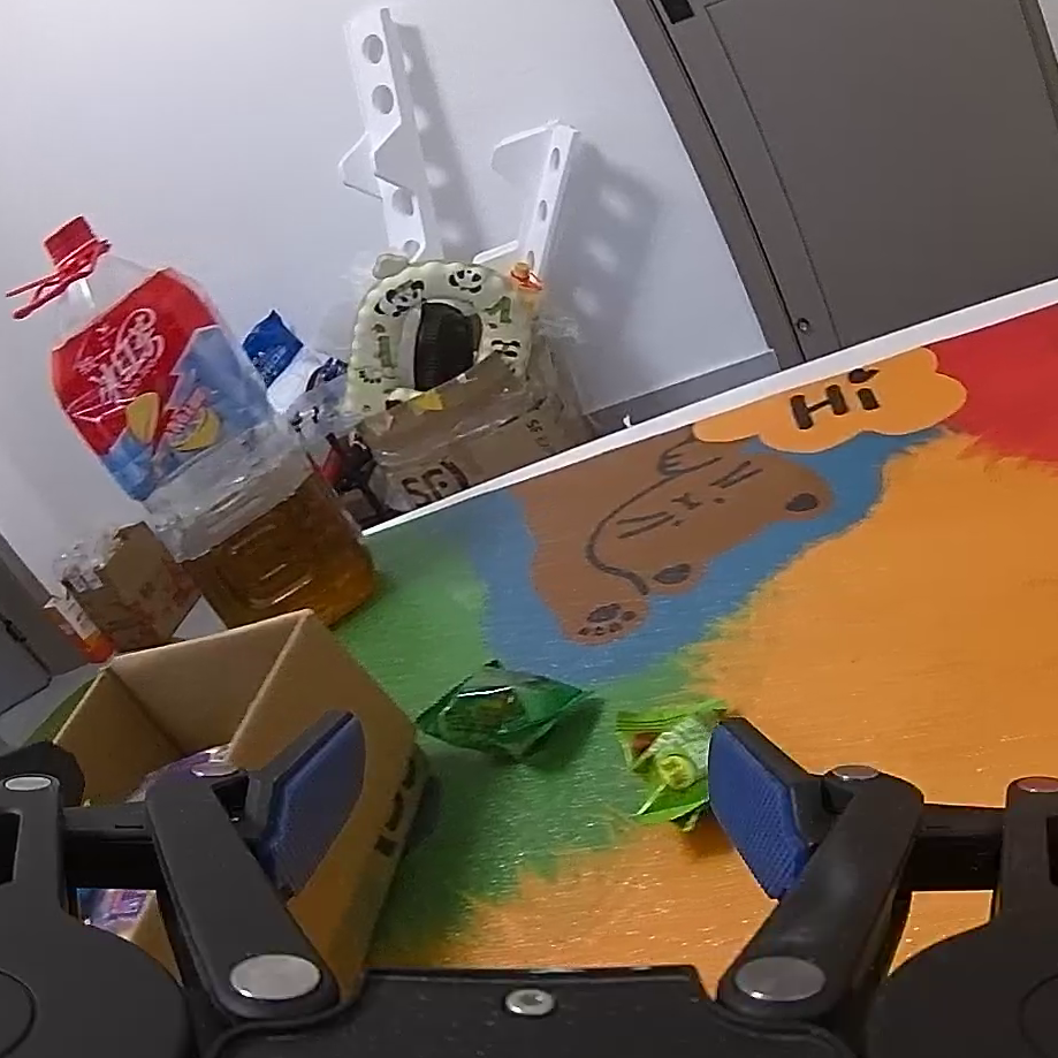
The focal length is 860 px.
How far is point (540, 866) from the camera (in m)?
0.302
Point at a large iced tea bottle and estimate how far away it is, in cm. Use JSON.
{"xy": [157, 386], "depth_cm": 43.8}
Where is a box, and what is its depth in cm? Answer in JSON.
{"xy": [489, 423], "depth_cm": 174.8}
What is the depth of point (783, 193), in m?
1.690
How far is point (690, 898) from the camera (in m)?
0.262
